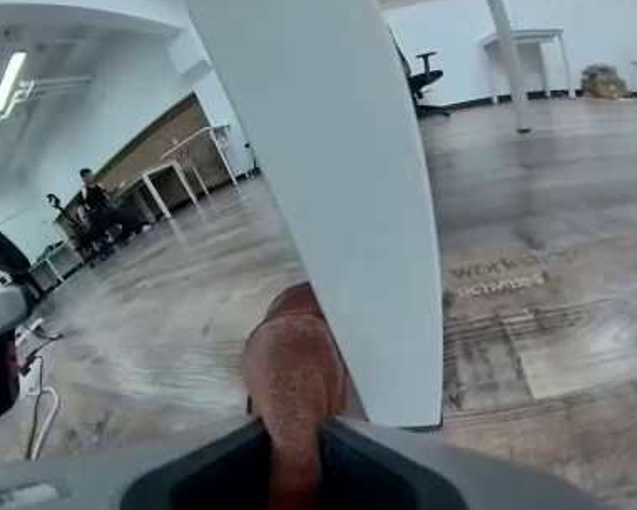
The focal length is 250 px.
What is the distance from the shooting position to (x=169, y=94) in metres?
2.880

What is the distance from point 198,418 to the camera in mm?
213

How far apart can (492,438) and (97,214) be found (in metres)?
3.930

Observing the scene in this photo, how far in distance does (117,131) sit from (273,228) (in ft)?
14.152

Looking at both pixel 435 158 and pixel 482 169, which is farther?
pixel 435 158

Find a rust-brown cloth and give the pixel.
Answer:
[293,378]

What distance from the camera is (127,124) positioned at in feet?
10.184

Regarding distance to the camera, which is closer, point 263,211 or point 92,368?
point 92,368

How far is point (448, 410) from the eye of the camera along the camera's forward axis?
0.154m

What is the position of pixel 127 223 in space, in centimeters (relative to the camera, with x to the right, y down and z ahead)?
(-260.1, -51.2, 295.8)

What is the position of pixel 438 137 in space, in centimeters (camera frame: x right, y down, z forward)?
(62.0, -61.4, 121.9)

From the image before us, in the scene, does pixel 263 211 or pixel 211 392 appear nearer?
pixel 211 392

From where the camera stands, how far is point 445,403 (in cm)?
16.0

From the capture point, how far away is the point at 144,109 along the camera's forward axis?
2.992 m

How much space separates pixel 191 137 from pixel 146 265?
6.973 ft

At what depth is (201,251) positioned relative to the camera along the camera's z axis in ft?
2.636

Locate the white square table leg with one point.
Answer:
(298, 111)

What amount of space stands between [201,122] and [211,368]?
3.730m

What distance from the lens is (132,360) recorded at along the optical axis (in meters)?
0.355
